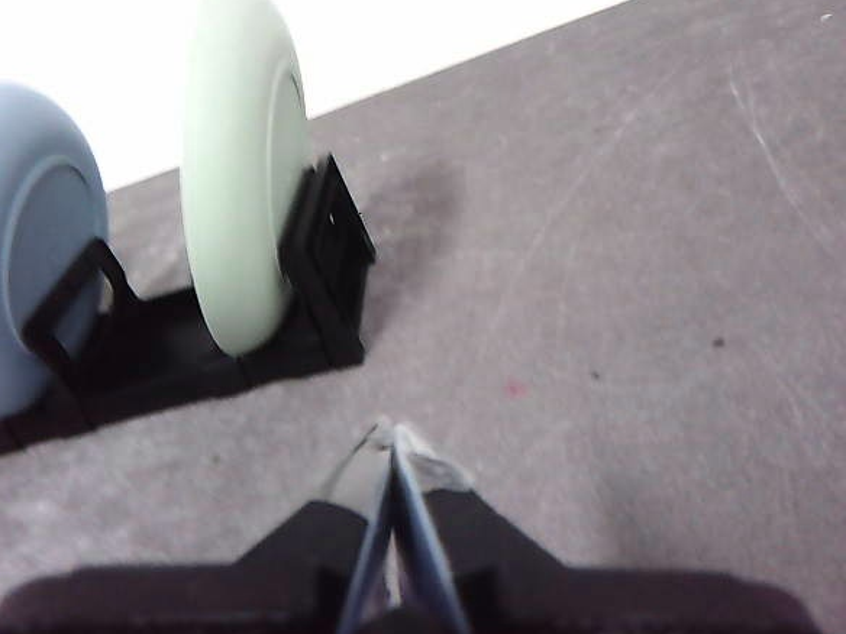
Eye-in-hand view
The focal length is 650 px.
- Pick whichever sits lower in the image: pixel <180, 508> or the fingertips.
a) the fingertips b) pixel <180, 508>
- b) pixel <180, 508>
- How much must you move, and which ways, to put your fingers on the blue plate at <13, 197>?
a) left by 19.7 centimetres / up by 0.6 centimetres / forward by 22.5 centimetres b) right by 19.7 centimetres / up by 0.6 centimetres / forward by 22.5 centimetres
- a) left by 19.7 centimetres / up by 0.6 centimetres / forward by 22.5 centimetres
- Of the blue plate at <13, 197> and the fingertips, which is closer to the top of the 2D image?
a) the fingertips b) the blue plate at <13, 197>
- b) the blue plate at <13, 197>
